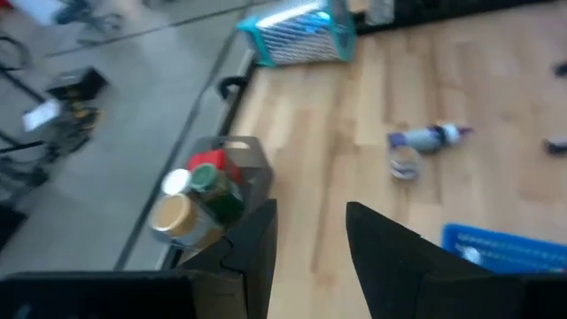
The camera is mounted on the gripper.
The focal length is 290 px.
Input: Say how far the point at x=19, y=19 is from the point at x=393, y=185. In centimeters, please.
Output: around 698.5 centimeters
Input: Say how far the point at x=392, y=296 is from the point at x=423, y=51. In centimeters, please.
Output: around 62.2 centimeters
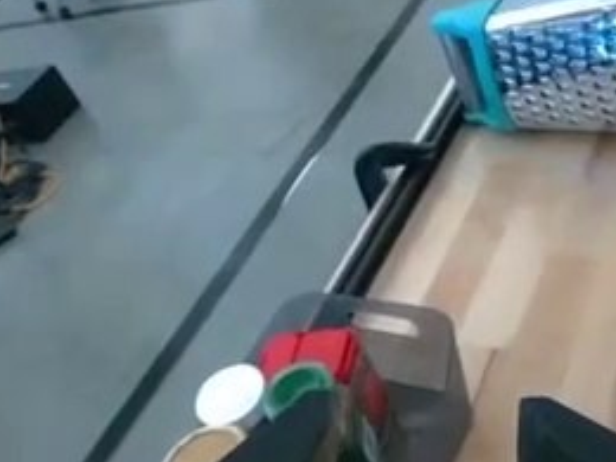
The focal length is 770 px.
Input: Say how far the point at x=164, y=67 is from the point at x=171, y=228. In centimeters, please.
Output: around 121.3 centimeters
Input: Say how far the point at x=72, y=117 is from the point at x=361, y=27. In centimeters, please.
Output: around 133.4 centimeters
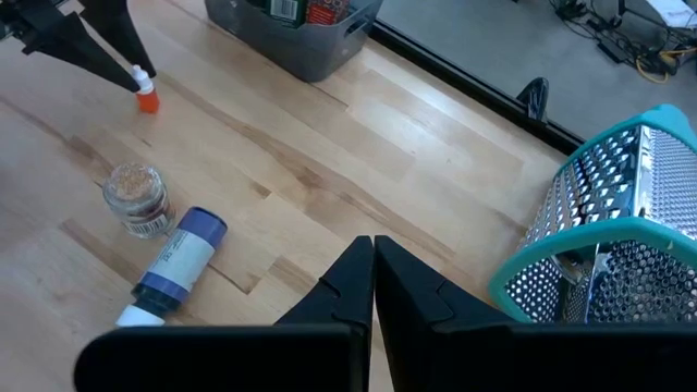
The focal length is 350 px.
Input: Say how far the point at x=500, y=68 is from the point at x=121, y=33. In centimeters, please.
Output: around 207.7 centimeters
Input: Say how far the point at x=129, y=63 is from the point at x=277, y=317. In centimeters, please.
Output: around 28.0 centimeters
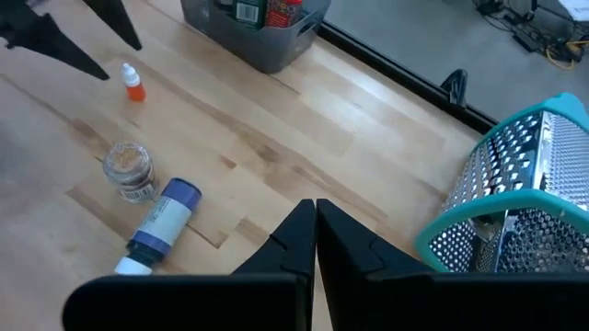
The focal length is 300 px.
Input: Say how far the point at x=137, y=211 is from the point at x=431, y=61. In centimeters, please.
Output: around 211.1 centimeters
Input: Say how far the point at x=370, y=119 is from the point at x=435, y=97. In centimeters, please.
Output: around 12.1 centimeters
